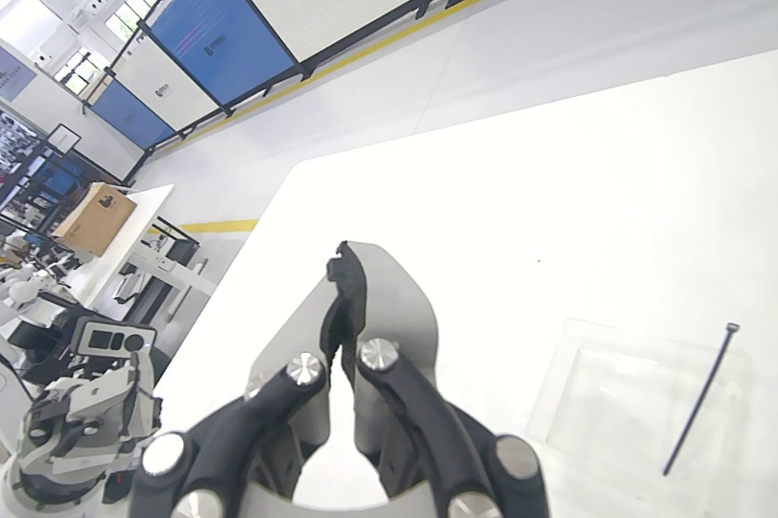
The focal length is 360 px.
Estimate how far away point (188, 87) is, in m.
3.64
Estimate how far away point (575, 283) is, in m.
0.32
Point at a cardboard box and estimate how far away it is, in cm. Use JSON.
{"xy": [92, 224], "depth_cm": 166.2}
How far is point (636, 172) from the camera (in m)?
0.33
